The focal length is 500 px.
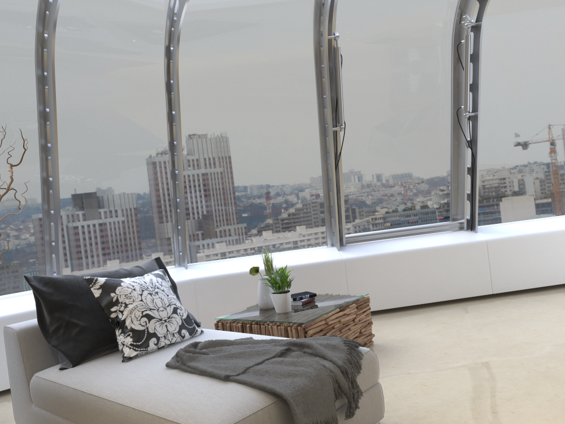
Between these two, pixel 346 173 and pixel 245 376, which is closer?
pixel 245 376

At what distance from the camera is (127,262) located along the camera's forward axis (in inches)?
202

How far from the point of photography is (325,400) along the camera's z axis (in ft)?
7.31

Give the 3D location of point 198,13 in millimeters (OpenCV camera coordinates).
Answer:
(-783, -1842, 4646)

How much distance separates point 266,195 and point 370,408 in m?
3.14

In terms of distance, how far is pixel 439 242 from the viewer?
5.34 meters

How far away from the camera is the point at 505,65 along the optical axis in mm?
5344

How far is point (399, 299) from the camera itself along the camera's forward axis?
17.1 ft

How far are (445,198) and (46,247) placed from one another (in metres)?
4.18

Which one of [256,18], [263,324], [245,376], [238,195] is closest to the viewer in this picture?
[245,376]

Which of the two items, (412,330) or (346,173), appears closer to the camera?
(412,330)

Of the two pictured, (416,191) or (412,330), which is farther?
(416,191)

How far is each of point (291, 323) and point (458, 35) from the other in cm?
352

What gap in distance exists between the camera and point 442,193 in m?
5.66

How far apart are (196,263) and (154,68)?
6.83ft

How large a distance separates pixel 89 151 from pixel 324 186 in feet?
7.85

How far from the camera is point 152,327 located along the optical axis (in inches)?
119

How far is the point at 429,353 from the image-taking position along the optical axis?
12.4ft

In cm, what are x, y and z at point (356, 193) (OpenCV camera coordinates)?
(82, -21, 554)

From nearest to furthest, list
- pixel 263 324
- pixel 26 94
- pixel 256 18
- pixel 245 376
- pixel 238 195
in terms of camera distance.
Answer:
pixel 245 376 < pixel 263 324 < pixel 26 94 < pixel 256 18 < pixel 238 195

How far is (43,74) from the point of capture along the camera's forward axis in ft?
13.9

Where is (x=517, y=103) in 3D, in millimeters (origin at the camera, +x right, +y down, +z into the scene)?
(2574, -1189, 5473)

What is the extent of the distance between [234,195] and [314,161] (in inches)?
36.9
